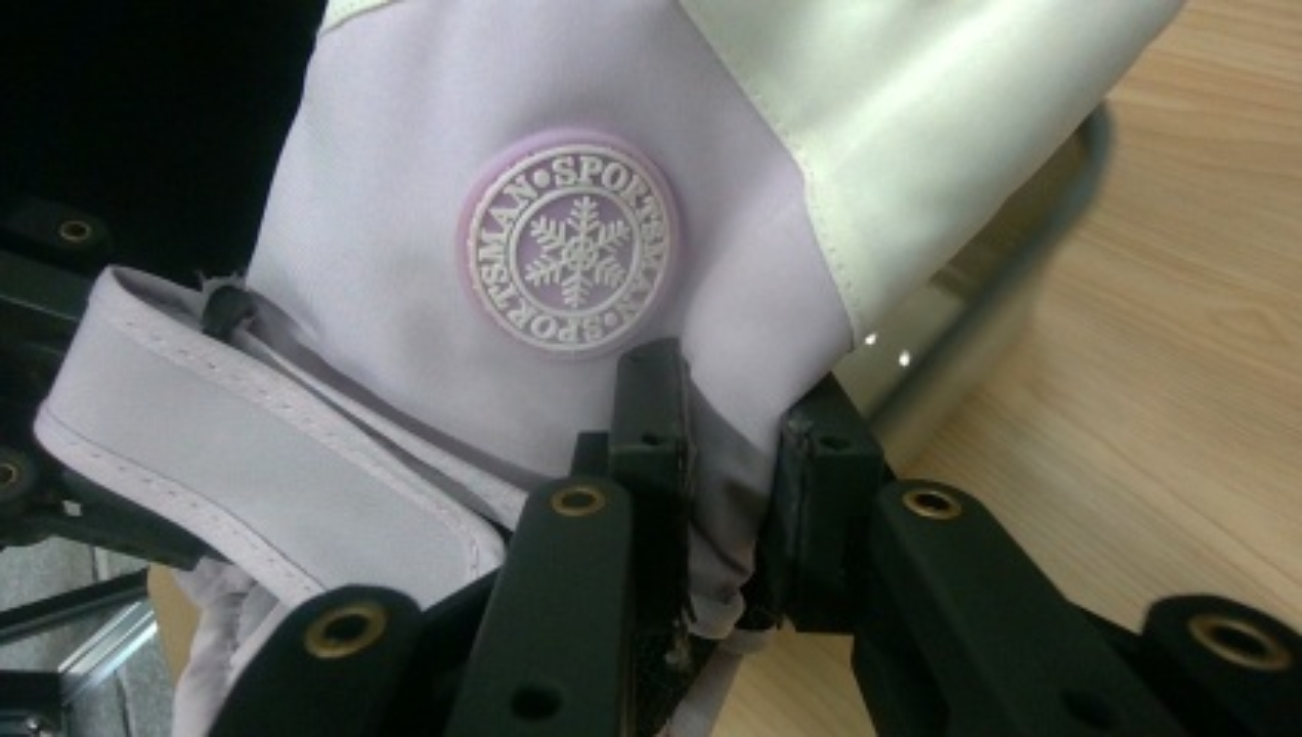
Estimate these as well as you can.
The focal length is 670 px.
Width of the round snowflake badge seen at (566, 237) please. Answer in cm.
For the round snowflake badge seen at (566, 237), the width is 2.6 centimeters.
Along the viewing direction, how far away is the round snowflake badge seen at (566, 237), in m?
Along the camera's viewing axis, the round snowflake badge seen at (566, 237) is 0.085 meters out.
